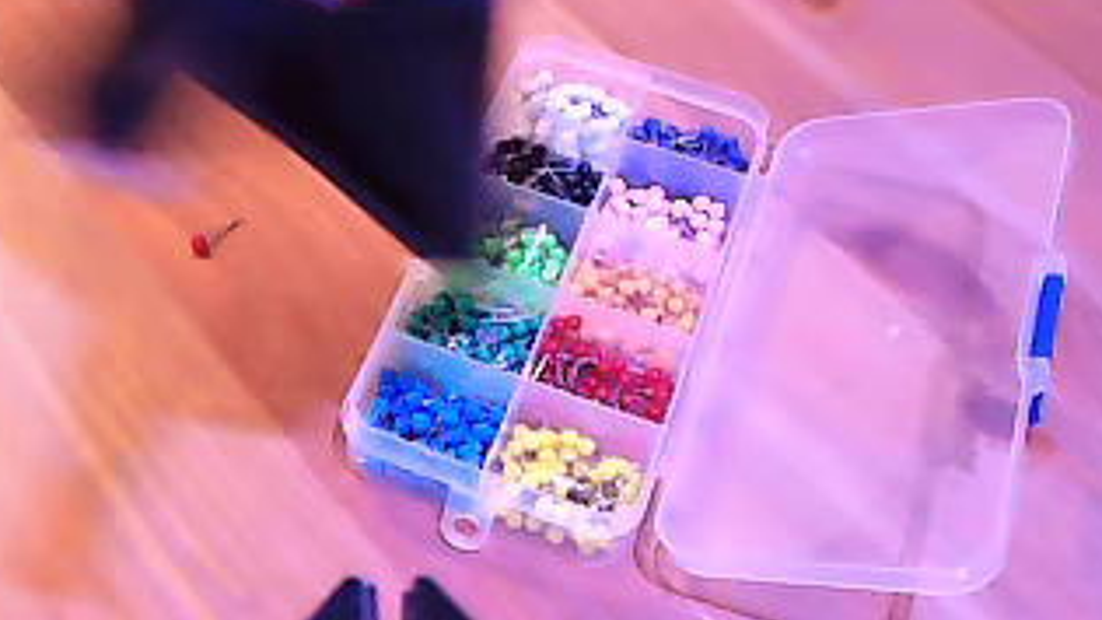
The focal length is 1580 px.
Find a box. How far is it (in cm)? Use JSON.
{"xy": [865, 366], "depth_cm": 35.8}
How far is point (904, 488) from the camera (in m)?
0.34
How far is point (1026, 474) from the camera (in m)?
0.34
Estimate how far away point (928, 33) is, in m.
0.42
